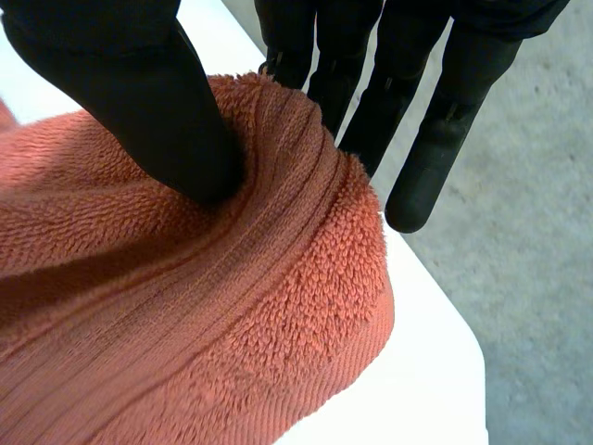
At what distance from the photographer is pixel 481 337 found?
0.597 m

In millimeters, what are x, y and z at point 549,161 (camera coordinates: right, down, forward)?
(341, -77, 480)

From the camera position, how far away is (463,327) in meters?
0.572

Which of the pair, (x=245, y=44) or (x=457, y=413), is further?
(x=245, y=44)

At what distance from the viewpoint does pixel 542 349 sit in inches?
22.07

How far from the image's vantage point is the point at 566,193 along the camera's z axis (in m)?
0.484

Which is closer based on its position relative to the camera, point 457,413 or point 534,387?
point 457,413

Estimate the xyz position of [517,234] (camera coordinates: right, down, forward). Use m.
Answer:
(0.326, 0.021, 0.527)

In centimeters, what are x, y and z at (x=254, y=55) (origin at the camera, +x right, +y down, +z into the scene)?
(-6.2, -26.4, 58.4)

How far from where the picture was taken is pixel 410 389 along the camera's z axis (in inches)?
14.67

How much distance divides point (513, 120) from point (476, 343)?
1.127 feet

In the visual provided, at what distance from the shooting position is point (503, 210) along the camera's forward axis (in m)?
0.525

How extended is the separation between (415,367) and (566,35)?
1.398 ft

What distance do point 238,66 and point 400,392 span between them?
0.480 meters

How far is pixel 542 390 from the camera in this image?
581 millimetres

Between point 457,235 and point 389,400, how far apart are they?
0.316 meters

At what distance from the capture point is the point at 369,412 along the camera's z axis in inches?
12.14

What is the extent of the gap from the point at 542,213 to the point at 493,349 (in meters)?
0.242

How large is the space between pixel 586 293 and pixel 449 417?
0.947ft

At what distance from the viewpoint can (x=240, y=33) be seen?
587mm

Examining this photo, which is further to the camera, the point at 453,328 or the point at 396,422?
the point at 453,328
